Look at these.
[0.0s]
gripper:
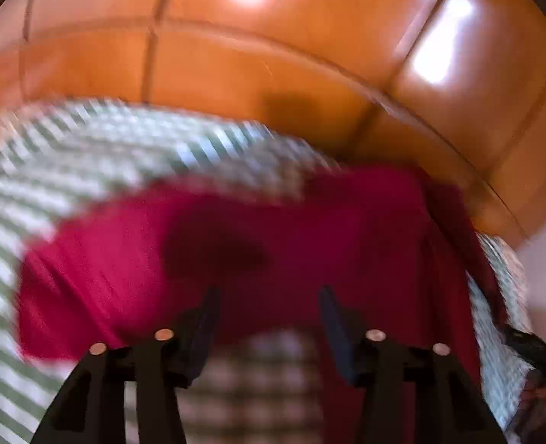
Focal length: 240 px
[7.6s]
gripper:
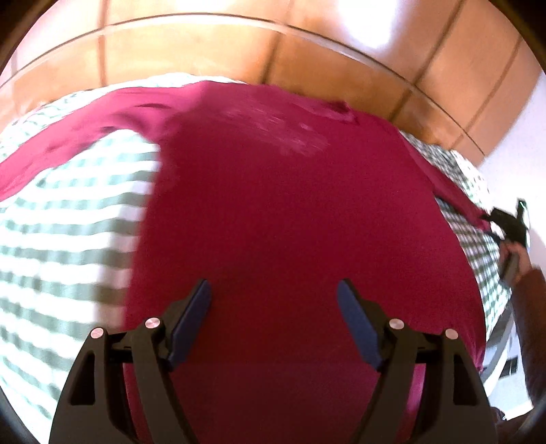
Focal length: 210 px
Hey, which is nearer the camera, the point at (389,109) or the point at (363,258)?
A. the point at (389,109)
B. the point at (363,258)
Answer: B
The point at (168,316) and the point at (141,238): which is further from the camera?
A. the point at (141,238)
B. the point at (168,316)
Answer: A
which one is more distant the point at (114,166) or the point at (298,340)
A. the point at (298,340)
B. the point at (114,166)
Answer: B
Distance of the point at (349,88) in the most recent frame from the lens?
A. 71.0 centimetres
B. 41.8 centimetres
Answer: B
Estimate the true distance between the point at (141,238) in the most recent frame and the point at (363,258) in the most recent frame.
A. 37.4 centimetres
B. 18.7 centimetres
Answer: B
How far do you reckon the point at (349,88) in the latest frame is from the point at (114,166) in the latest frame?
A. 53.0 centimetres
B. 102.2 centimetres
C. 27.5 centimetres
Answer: A
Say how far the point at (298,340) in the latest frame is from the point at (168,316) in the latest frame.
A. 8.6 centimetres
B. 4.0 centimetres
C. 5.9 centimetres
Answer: A
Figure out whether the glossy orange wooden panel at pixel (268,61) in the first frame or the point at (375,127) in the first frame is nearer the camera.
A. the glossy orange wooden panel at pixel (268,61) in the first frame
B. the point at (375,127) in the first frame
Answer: A
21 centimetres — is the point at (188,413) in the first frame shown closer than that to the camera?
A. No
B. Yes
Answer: B
